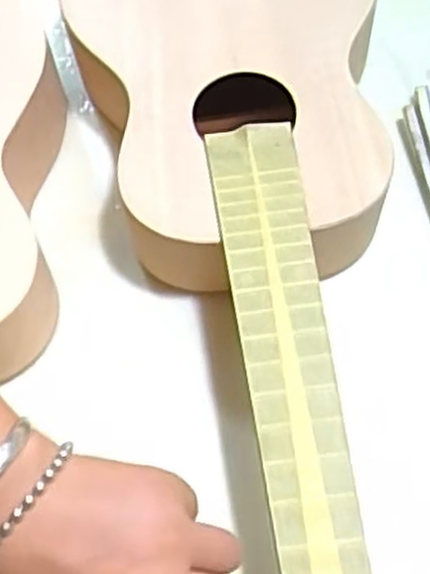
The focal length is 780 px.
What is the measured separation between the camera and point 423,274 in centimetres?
45.2

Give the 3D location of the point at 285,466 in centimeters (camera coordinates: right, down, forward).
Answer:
(3.0, 7.7, 34.6)

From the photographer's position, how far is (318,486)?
343mm

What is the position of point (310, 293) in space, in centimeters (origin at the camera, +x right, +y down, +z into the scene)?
(4.6, 0.2, 37.8)

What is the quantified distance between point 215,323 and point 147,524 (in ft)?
0.489

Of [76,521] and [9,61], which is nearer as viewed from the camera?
[76,521]

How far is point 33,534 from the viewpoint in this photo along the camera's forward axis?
1.021ft

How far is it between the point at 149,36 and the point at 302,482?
0.874ft

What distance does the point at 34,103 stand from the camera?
44.6 cm

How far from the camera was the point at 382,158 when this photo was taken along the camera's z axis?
410 millimetres

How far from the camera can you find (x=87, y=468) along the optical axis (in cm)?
32.8

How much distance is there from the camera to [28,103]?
437 mm

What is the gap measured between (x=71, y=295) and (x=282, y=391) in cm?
17.8

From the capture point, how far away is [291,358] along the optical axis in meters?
0.365

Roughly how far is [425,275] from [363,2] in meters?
0.167

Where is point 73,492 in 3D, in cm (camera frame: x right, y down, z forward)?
(-5.7, 8.2, 31.9)

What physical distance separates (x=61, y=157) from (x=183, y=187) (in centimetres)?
13.8

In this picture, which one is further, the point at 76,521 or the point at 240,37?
the point at 240,37

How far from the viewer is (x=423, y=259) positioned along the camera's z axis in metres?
0.453

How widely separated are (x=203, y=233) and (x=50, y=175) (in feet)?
0.490
